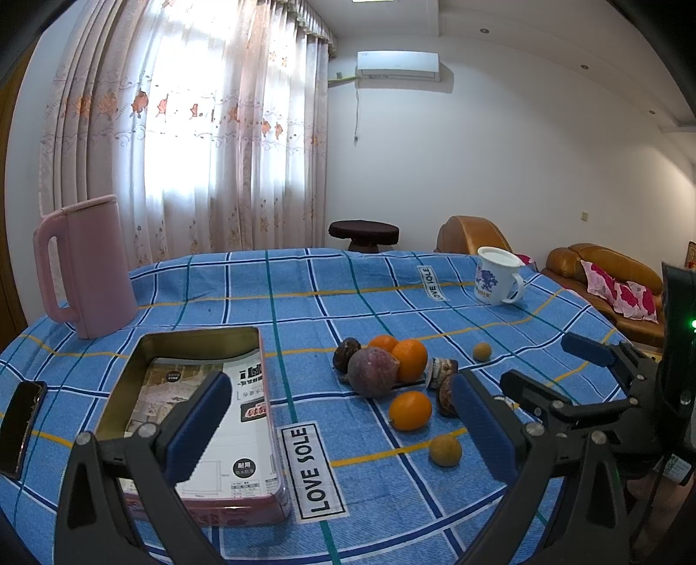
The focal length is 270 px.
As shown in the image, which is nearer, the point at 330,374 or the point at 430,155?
the point at 330,374

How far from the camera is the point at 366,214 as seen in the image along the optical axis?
2.562m

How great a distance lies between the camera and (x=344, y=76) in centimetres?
200.2

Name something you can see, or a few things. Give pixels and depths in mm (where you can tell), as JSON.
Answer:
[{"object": "purple fruit", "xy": [373, 377], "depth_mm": 236}, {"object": "black phone", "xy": [22, 422]}]

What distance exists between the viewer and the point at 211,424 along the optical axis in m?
0.086

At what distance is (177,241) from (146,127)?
582 millimetres

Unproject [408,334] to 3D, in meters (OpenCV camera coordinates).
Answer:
(0.097, 0.053, 0.367)

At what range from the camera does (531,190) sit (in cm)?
198.9

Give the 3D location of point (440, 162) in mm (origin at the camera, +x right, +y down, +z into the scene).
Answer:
(952, -1287, 2170)

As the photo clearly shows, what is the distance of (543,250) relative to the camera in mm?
2147

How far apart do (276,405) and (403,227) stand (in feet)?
8.208

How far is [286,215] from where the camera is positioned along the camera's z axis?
6.770 feet

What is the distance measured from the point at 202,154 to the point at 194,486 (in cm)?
142.1

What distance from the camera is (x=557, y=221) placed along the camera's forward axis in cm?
199.9

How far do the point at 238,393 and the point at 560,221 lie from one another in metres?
3.094

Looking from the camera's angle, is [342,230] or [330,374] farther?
[342,230]

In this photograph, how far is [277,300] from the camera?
1.429 ft

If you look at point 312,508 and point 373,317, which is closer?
point 312,508
